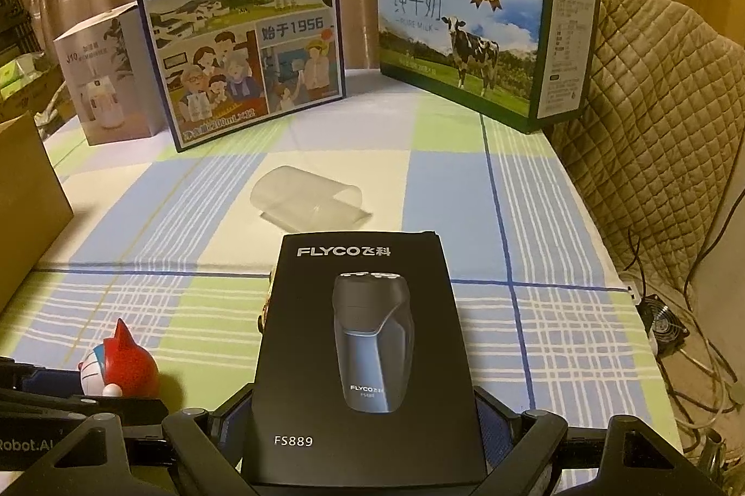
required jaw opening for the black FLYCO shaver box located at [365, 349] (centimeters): 6.9
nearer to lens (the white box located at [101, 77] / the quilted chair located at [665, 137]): white box
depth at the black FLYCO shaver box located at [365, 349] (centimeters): 13.5
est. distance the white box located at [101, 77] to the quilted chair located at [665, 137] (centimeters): 84.5
